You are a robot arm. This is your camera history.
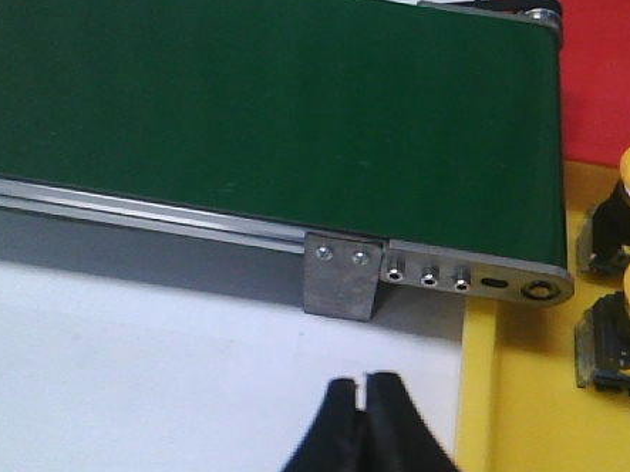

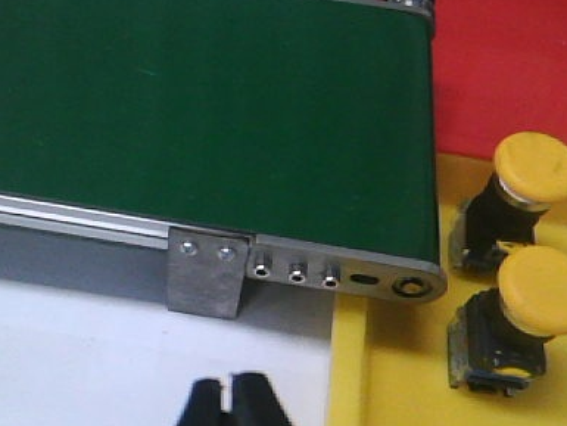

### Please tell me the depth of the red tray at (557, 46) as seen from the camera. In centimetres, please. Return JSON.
{"answer_cm": 49.0}

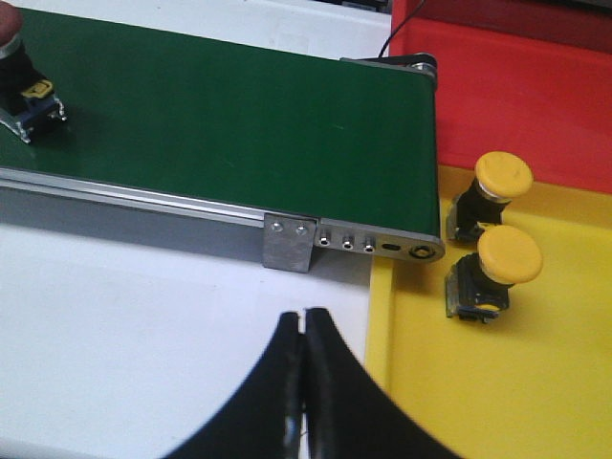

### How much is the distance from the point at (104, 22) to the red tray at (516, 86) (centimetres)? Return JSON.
{"answer_cm": 38.5}

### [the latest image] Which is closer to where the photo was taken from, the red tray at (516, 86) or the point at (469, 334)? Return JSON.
{"answer": "point at (469, 334)"}

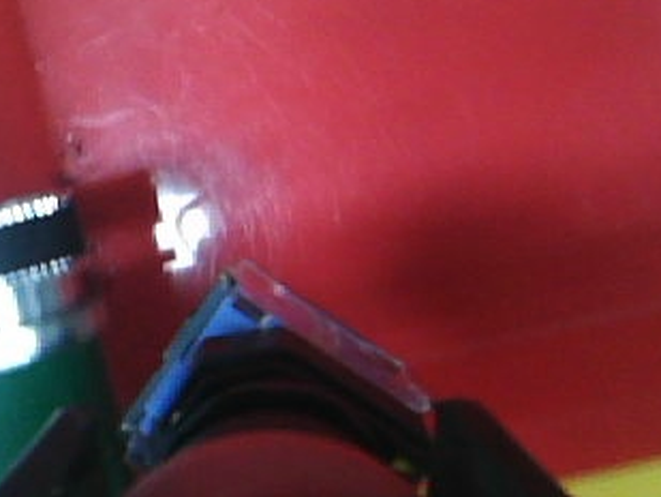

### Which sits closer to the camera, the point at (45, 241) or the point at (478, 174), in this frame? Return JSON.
{"answer": "point at (45, 241)"}

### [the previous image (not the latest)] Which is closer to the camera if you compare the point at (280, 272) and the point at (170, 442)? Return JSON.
{"answer": "point at (170, 442)"}

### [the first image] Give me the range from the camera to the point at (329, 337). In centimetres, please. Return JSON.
{"answer_cm": 33.9}

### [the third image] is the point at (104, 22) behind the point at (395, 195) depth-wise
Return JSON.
{"answer": true}

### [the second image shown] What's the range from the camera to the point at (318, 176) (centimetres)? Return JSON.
{"answer_cm": 31.0}

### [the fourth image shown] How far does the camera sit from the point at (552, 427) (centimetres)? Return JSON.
{"answer_cm": 21.7}

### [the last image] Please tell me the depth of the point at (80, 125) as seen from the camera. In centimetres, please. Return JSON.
{"answer_cm": 23.8}

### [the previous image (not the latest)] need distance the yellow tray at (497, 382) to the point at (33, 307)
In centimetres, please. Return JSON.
{"answer_cm": 30.9}

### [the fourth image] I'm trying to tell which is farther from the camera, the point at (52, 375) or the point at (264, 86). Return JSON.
{"answer": "point at (264, 86)"}

